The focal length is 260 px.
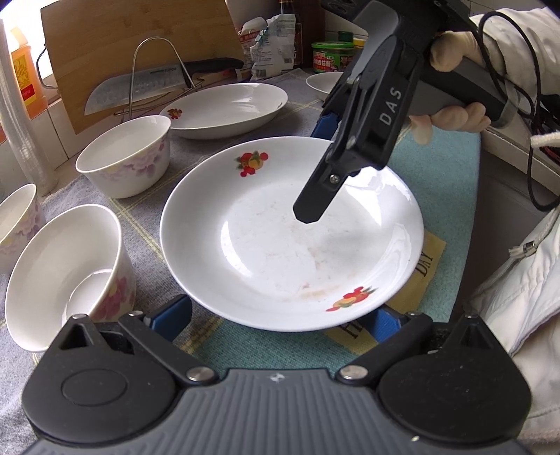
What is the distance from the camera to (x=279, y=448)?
0.123 feet

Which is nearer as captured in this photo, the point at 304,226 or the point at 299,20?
the point at 304,226

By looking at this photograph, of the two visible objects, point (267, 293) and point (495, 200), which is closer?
point (267, 293)

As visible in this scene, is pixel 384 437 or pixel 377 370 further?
pixel 377 370

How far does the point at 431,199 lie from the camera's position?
0.732 feet

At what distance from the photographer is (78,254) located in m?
0.160

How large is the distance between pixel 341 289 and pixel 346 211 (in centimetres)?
7.4

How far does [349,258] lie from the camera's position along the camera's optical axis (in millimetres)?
171

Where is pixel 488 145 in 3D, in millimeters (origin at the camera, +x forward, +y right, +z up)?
(384, 436, 186)

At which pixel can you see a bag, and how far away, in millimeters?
(273, 46), 458 millimeters

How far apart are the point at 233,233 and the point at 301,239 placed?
5.1 cm

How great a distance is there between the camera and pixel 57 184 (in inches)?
11.50

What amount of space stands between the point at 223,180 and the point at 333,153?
11.7cm

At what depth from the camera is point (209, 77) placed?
1.617 feet

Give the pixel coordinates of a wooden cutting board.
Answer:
(122, 46)

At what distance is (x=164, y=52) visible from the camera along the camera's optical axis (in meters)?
0.327

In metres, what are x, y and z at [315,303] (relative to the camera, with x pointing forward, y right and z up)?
(0.145, 0.022, -0.039)

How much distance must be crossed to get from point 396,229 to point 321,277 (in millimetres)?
58

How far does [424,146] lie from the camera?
11.41 inches
